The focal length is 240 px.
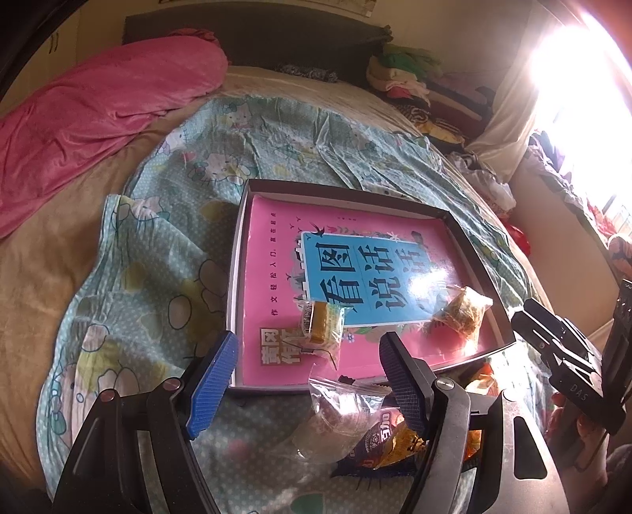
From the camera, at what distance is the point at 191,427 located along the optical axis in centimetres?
6.1

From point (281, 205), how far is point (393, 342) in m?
0.227

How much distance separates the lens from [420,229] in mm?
328

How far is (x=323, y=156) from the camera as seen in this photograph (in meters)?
0.414

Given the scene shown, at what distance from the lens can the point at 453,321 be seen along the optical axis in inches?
8.47

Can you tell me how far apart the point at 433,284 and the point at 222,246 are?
24.0 centimetres

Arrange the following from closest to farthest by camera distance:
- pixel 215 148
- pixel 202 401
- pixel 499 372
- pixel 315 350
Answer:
pixel 202 401, pixel 315 350, pixel 499 372, pixel 215 148

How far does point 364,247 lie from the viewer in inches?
10.93

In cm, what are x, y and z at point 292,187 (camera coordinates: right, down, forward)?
(-2.3, -10.1, 28.4)

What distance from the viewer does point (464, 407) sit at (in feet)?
0.192

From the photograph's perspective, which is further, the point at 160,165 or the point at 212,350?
the point at 160,165

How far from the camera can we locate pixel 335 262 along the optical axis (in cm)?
25.5

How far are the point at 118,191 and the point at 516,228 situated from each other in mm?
1807

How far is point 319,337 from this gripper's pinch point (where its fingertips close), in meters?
0.041

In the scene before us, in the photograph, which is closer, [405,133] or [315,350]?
[315,350]

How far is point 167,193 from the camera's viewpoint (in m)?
0.266

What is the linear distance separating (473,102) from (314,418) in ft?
6.846

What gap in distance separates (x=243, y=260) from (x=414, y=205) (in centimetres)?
25.0

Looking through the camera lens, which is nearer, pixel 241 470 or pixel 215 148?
pixel 241 470

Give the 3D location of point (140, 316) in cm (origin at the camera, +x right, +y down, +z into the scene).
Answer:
(-15.1, 4.0, 17.5)

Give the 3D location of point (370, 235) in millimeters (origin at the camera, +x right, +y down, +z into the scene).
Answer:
(72, -43, 291)

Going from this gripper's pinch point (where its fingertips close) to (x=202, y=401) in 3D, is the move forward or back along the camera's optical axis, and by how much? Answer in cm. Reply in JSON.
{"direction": "back", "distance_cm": 5.9}

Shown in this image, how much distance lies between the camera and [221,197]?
27.0 cm

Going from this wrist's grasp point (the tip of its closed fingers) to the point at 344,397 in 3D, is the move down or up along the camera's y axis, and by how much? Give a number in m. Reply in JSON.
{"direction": "down", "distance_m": 0.037}

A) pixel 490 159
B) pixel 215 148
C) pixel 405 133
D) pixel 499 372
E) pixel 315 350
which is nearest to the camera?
pixel 315 350

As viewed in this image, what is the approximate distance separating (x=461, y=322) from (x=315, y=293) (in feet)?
0.505

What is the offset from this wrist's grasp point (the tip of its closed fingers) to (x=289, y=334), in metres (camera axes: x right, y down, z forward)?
(-0.017, 0.017, 0.064)
